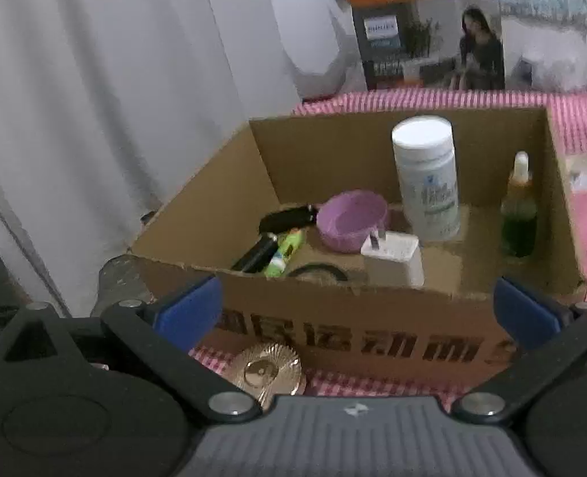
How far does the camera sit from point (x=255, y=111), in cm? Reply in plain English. Measured from the camera, point (x=255, y=111) is 167.8 cm away.
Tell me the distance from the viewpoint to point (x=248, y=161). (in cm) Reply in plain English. Along the camera's viewing axis, point (x=248, y=161) is 45.7 cm out.
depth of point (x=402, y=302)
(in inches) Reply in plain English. The estimated depth of point (x=402, y=302) from the camera is 9.2 in.
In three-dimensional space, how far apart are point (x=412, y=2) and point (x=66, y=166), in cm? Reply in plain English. As the crow flies, point (x=412, y=2) to point (x=66, y=166) is 110.5 cm.
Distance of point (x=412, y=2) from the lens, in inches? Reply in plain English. The estimated depth of point (x=412, y=2) from the camera is 37.0 in.
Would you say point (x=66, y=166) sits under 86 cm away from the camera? Nope
